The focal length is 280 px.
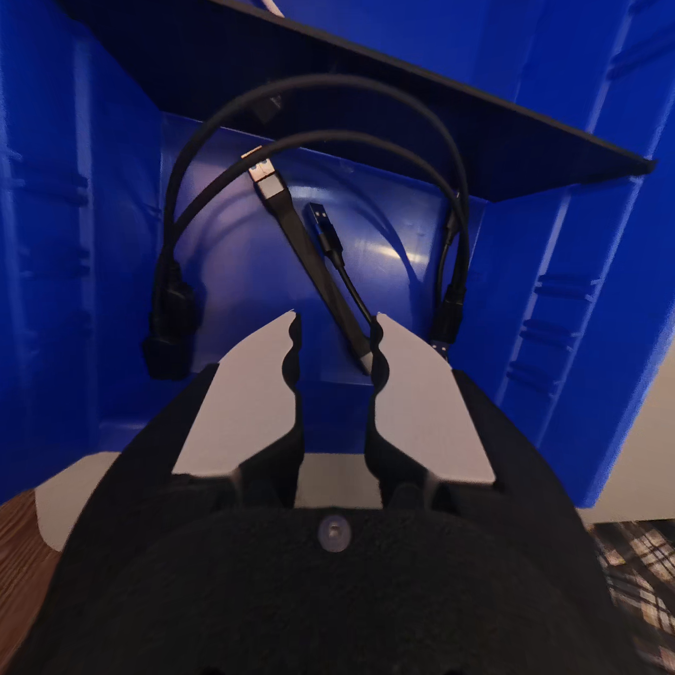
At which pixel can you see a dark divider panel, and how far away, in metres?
[415, 130], 0.110 metres

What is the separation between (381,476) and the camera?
7.5 centimetres

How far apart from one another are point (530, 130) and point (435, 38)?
0.327 feet

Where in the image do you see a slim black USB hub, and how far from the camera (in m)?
[314, 263], 0.162 m

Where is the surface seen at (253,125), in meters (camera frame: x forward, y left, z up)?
(0.131, 0.039, 0.098)

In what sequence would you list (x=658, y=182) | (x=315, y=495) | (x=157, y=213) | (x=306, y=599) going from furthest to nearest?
(x=315, y=495)
(x=157, y=213)
(x=658, y=182)
(x=306, y=599)

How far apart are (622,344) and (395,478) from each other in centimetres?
11.0

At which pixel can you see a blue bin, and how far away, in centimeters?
(365,219), 16.5 centimeters

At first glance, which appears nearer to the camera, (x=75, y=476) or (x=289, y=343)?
(x=289, y=343)

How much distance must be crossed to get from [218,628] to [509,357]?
16.2 cm

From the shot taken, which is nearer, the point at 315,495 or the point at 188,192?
the point at 188,192

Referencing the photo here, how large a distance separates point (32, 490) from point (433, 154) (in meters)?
0.511

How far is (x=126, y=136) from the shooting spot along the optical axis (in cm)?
10.9

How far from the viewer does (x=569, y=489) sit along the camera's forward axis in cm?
12.4

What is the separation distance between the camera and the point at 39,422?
0.091 m

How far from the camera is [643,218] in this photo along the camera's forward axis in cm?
10.8

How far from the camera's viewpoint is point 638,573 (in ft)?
1.135

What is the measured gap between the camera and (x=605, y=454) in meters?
0.114

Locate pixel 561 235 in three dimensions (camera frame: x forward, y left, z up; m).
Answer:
(0.135, -0.107, 0.048)

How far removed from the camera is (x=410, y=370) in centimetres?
9.2
